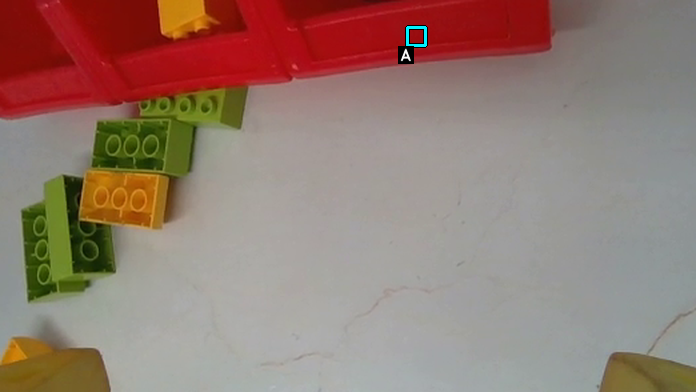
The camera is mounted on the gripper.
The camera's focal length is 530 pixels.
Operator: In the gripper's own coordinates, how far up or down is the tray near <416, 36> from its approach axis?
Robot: Jog 30 mm up.
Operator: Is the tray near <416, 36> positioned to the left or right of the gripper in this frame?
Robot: Right for the tray near <416, 36>.
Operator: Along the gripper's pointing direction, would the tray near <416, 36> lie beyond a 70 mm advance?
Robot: yes
